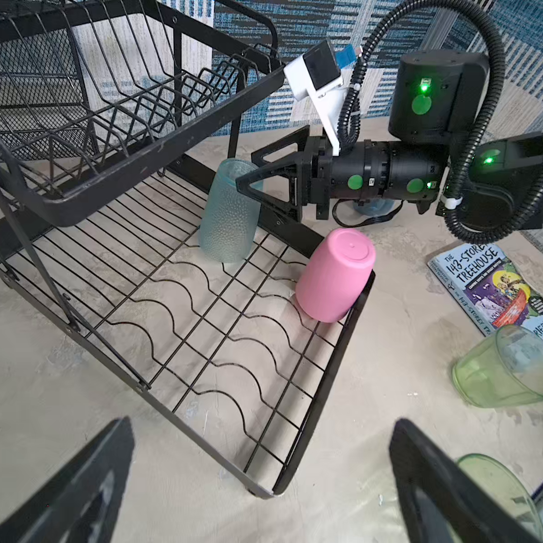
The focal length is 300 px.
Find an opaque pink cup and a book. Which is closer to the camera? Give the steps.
Opaque pink cup: at (332, 281), depth ≈ 35.2 cm
Book: at (474, 270), depth ≈ 51.4 cm
Comparison: 35.2 < 51.4
Closer to the camera: opaque pink cup
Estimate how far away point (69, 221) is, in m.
0.161
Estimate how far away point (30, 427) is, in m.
0.302
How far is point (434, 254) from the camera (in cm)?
55.5
